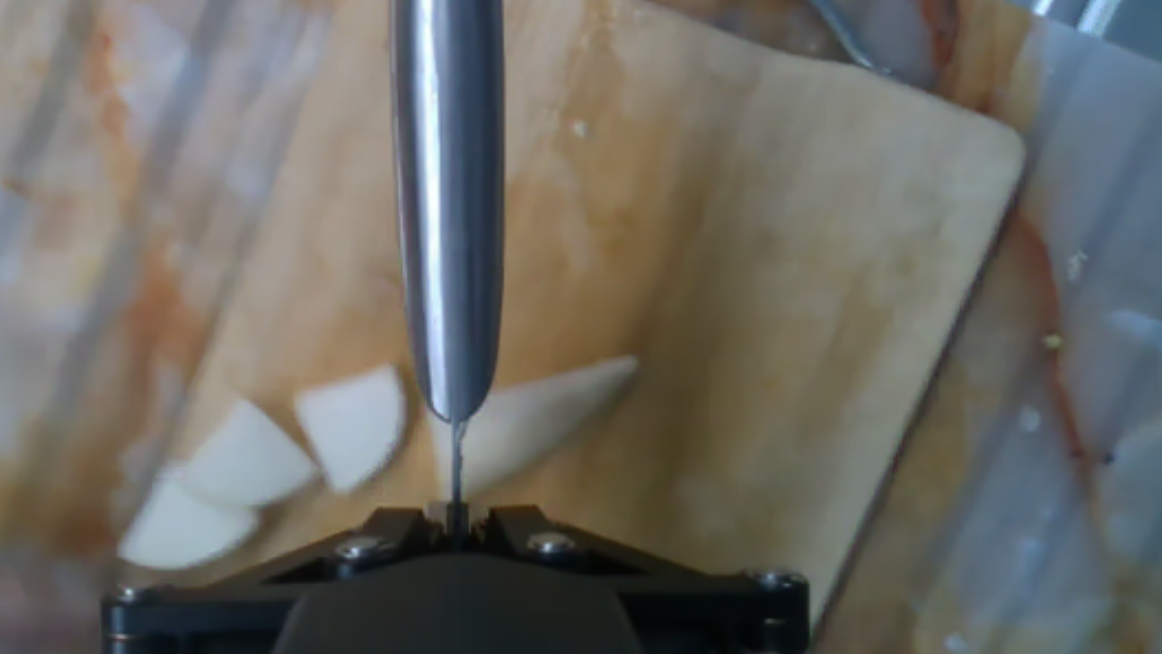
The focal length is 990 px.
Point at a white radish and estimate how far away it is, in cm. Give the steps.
Pixel: (353, 408)
Opposite edges: (342, 381), (376, 474)
Span in the image = √((376 - 342)² + (474 - 381)²) = 99 px
Actual span ≈ 3.3 cm
Depth = focal length · actual span / span in the image = 990 · 3.3 / 99 = 33.0 cm
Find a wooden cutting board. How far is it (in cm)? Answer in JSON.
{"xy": [760, 194], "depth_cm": 33.6}
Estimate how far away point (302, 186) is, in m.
0.326
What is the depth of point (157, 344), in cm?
34.7
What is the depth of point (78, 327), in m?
0.344
